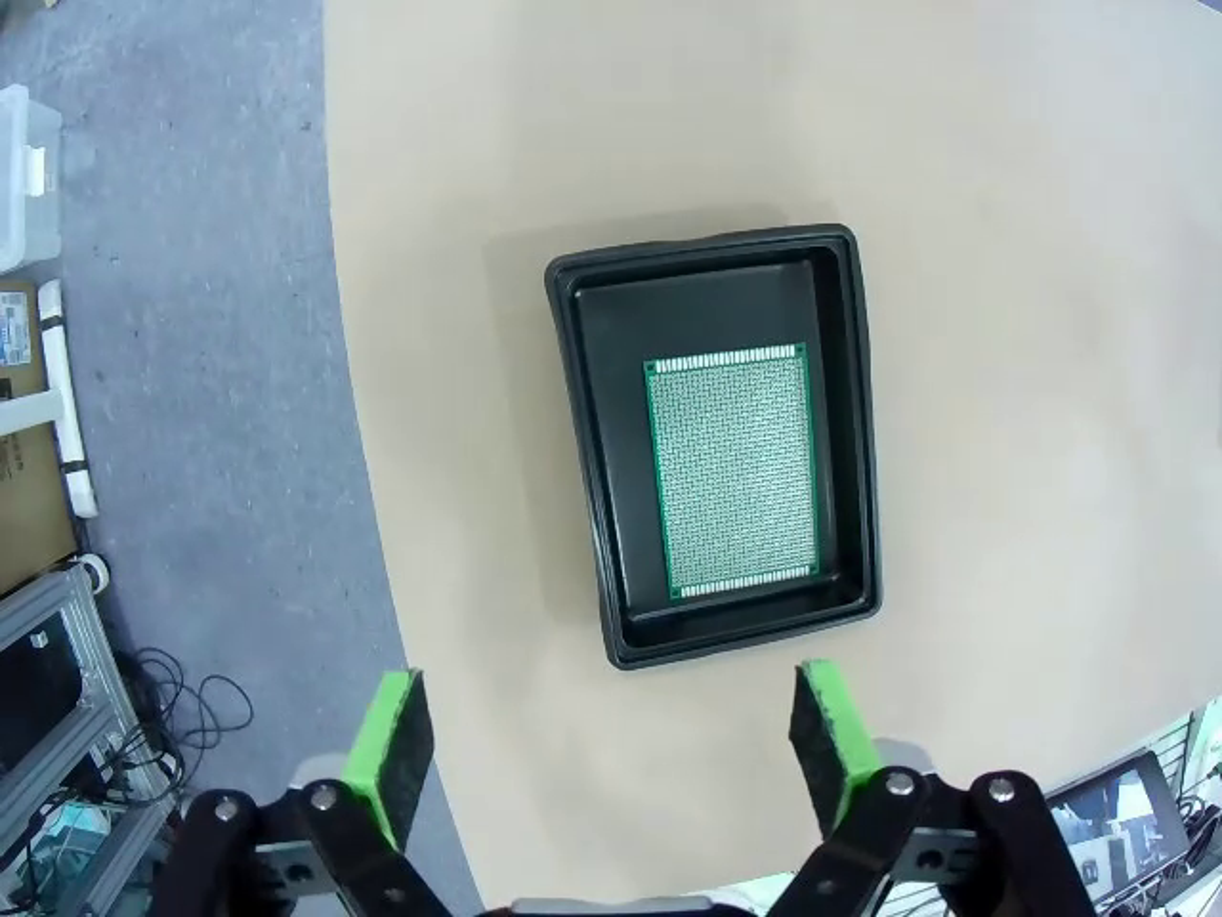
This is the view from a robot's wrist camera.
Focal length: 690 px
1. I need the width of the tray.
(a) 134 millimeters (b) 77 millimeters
a
